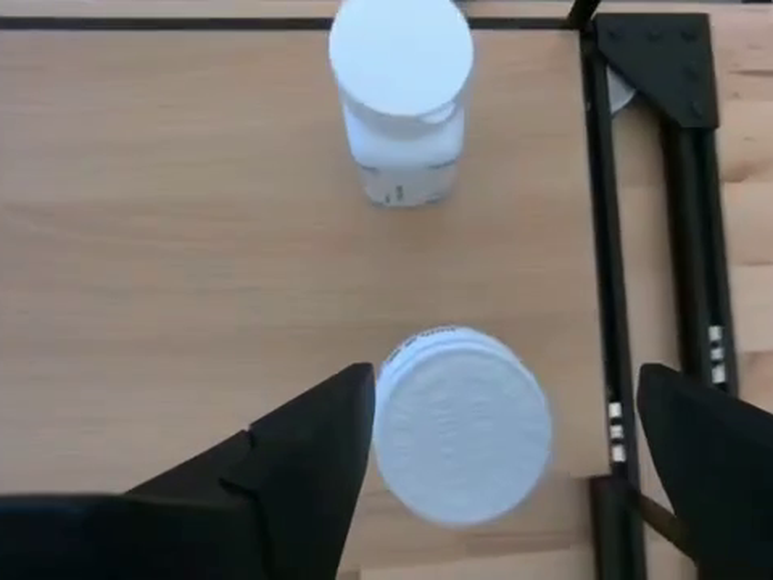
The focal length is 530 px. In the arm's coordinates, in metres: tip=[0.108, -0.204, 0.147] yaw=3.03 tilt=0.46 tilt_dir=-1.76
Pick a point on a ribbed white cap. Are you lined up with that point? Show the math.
Ribbed white cap: pixel (459, 422)
Going straight down, the gripper lands at: (502, 376)
Error right in the picture ≈ -0.010 m
Error up in the picture ≈ -0.011 m
Picture right, in the arm's axes = (cos(yaw), sin(yaw)) = (cos(3.03), sin(3.03)) = (-0.994, 0.111)
Picture up, in the arm's axes = (-sin(yaw), cos(yaw)) = (-0.111, -0.994)
Move = error right × picture right + error up × picture up = -0.010 × (-0.994, 0.111) + (-0.011) × (-0.111, -0.994) = (0.011, 0.010) m
New position = tip + move = (0.108, -0.204) + (0.011, 0.010) = (0.119, -0.194) m
Distance to move = √(0.011² + 0.010²) = 0.015 m
Lined up (within 0.02 m)? 0.015 < 0.02, so yes
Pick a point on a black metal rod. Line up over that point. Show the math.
Black metal rod: pixel (606, 276)
Going straight down, the gripper lands at: (502, 376)
Error right in the picture ≈ 0.058 m
Error up in the picture ≈ 0.039 m
Picture right, in the arm's axes = (cos(yaw), sin(yaw)) = (cos(3.03), sin(3.03)) = (-0.994, 0.111)
Picture up, in the arm's axes = (-sin(yaw), cos(yaw)) = (-0.111, -0.994)
Move = error right × picture right + error up × picture up = 0.058 × (-0.994, 0.111) + 0.039 × (-0.111, -0.994) = (-0.062, -0.032) m
New position = tip + move = (0.108, -0.204) + (-0.062, -0.032) = (0.046, -0.236) m
Distance to move = √((-0.062)² + (-0.032)²) = 0.070 m
Lined up before moving (within 0.02 m)? 0.070 ≥ 0.02, so no
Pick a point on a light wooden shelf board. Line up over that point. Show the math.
Light wooden shelf board: pixel (144, 242)
Going straight down, the gripper lands at: (502, 376)
Error right in the picture ≈ -0.136 m
Error up in the picture ≈ 0.049 m
Picture right, in the arm's axes = (cos(yaw), sin(yaw)) = (cos(3.03), sin(3.03)) = (-0.994, 0.111)
Picture up, in the arm's axes = (-sin(yaw), cos(yaw)) = (-0.111, -0.994)
Move = error right × picture right + error up × picture up = -0.136 × (-0.994, 0.111) + 0.049 × (-0.111, -0.994) = (0.130, -0.064) m
New position = tip + move = (0.108, -0.204) + (0.130, -0.064) = (0.238, -0.268) m
Distance to move = √(0.130² + (-0.064)²) = 0.145 m
Lined up before moving (within 0.02 m)? 0.145 ≥ 0.02, so no
